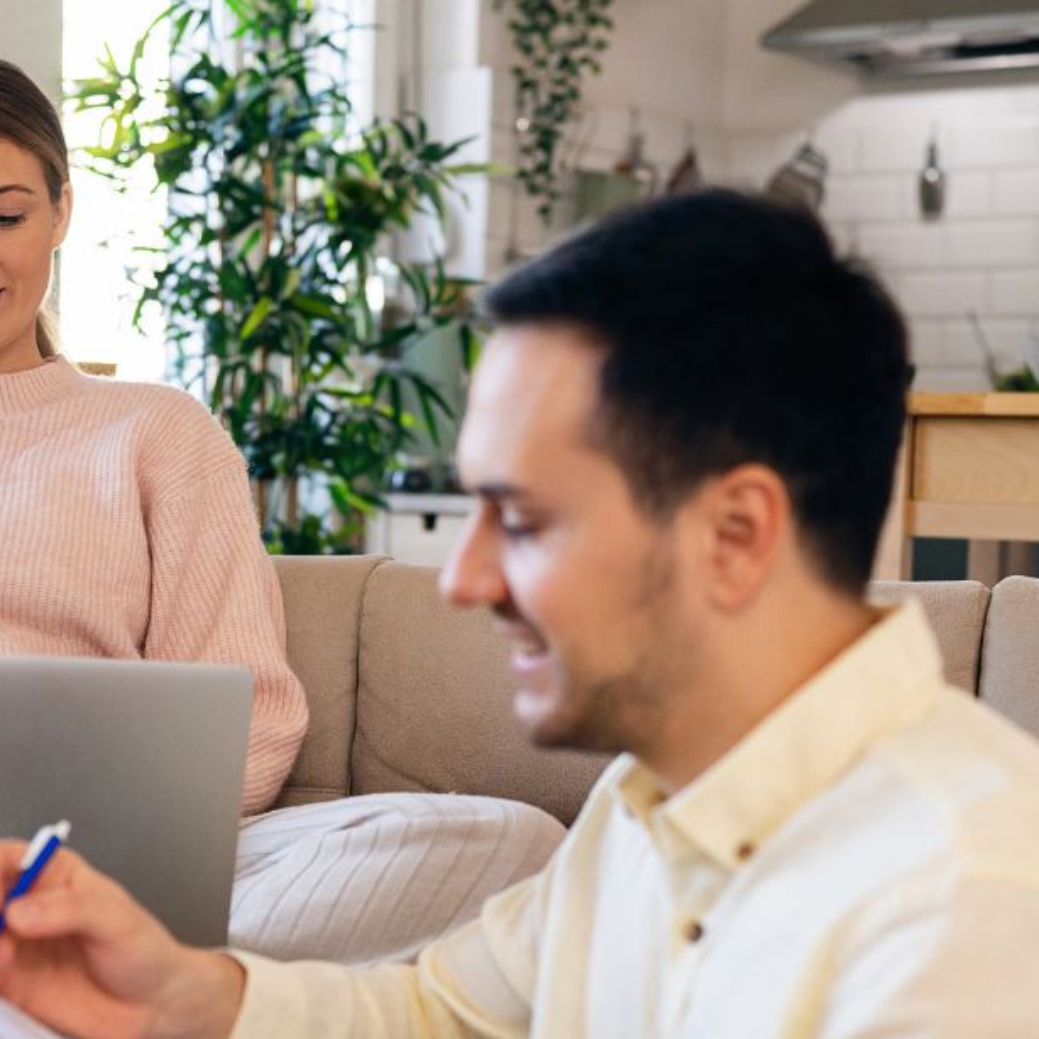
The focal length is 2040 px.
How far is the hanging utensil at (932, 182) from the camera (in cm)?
580.9
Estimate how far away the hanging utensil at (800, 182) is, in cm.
593.4
